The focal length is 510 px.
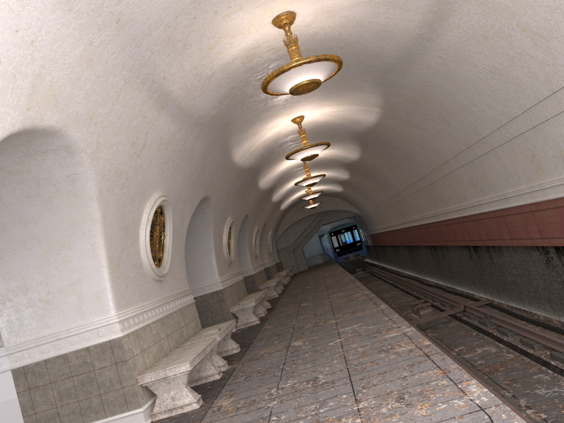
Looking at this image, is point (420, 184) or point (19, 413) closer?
point (19, 413)

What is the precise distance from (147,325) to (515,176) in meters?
5.88

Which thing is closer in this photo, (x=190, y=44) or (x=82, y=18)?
(x=82, y=18)

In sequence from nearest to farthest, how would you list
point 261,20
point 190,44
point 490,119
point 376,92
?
point 190,44 < point 261,20 < point 490,119 < point 376,92

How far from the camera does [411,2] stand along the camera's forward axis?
589 cm

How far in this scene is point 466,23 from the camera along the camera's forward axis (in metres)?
5.93

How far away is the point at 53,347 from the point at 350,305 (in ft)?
19.0

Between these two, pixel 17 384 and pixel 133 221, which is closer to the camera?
pixel 17 384

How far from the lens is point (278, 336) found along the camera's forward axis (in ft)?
28.8

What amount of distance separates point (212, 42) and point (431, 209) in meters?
9.60

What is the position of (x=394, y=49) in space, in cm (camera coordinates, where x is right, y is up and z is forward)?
(160, 231, 729)

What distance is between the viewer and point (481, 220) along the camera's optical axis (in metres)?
10.2

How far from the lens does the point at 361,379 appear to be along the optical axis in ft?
15.6

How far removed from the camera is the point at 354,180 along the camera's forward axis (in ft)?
68.9

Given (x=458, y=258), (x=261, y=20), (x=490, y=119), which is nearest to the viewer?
(x=261, y=20)

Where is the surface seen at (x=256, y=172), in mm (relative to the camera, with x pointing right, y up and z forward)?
(-690, 1041, 13576)

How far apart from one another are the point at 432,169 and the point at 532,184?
14.6 ft

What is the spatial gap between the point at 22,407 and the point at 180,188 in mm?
3819

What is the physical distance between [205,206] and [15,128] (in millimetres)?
7110

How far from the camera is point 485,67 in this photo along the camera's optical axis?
660 cm

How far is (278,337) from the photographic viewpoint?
861cm

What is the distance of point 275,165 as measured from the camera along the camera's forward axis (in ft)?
48.8

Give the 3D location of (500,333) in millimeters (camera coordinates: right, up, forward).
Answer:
(3686, -2068, 8665)
